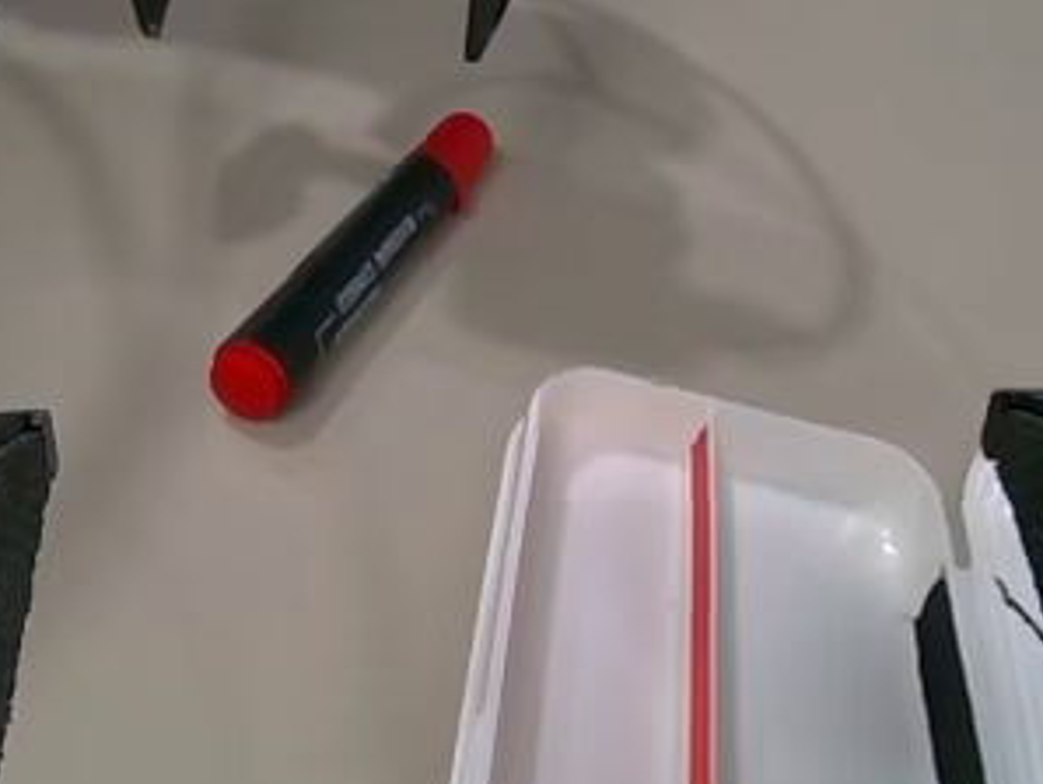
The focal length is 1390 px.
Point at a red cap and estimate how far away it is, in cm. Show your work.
Pixel: (253, 383)
Edges: (218, 351), (278, 411)
Apparent size = sqrt((278 - 218)^2 + (411 - 351)^2) = 85 px
Real size ≈ 1.7 cm
Depth = focal length * real size / apparent size = 1390 * 1.7 / 85 = 27.8 cm
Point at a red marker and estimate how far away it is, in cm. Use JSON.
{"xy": [323, 299], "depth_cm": 29.4}
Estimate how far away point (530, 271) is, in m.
0.333
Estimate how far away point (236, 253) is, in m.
0.321
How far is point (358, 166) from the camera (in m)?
0.358
